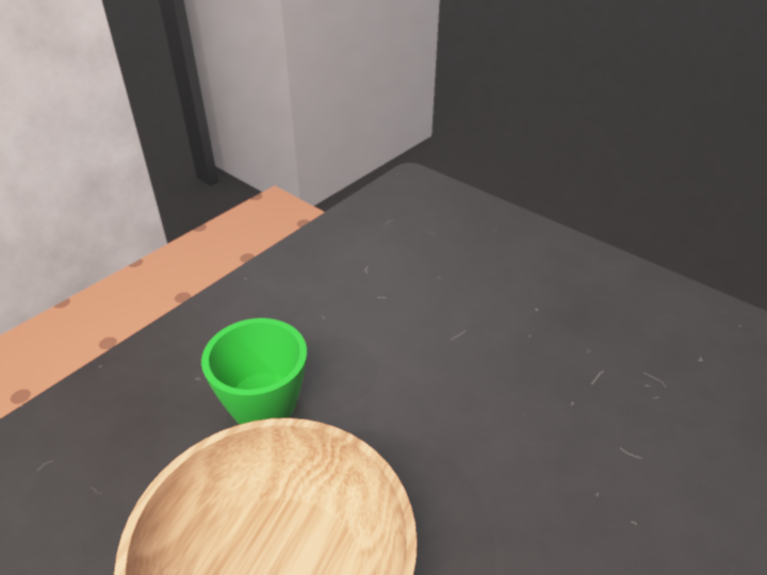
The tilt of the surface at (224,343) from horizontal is 81°.
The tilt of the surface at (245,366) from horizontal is 76°.
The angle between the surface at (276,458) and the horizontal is 59°.
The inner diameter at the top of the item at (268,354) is 2 in.
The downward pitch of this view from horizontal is 41°.
